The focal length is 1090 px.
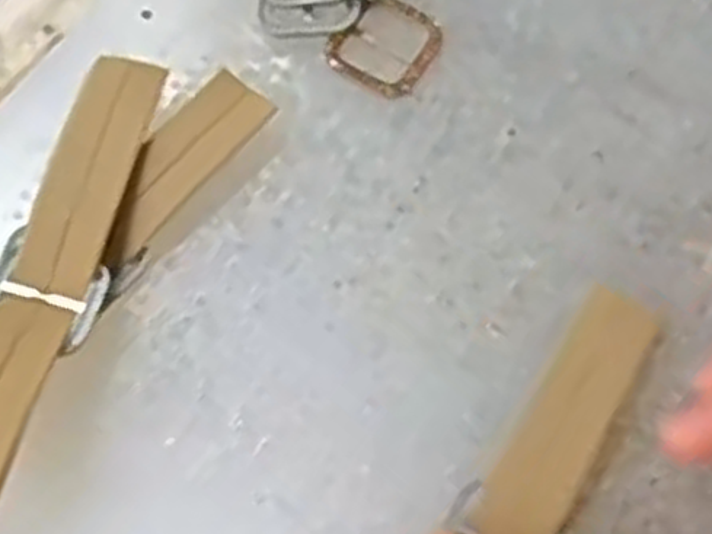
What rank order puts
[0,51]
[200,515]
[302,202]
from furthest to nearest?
[0,51]
[302,202]
[200,515]

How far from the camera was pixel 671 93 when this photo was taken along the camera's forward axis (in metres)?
0.302

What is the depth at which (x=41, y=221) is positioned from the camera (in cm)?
28.0

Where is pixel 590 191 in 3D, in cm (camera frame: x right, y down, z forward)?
(6.2, -2.0, 29.3)

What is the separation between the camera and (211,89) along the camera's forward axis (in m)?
0.295

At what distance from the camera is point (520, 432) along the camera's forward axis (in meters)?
0.267

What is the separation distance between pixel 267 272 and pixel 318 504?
0.062 metres

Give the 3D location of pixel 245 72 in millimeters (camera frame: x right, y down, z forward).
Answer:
(-31, -55, 309)

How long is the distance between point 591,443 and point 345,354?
65 mm

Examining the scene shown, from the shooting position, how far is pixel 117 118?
0.290m

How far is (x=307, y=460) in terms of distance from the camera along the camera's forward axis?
0.267 meters

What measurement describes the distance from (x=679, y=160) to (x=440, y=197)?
2.56 inches

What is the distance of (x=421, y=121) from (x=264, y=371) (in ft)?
0.271

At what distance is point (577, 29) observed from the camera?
31.0 centimetres

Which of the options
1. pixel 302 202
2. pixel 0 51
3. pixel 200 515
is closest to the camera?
pixel 200 515

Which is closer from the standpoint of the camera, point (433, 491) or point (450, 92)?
point (433, 491)

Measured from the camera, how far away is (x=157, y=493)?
0.264 meters

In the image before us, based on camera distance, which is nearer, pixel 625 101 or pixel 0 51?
pixel 625 101

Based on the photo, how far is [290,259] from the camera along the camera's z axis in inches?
11.29

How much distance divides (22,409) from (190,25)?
121 mm

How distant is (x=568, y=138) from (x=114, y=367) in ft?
0.444

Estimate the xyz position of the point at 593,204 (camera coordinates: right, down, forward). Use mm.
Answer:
(63, -17, 291)

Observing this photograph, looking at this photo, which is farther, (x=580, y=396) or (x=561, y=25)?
(x=561, y=25)
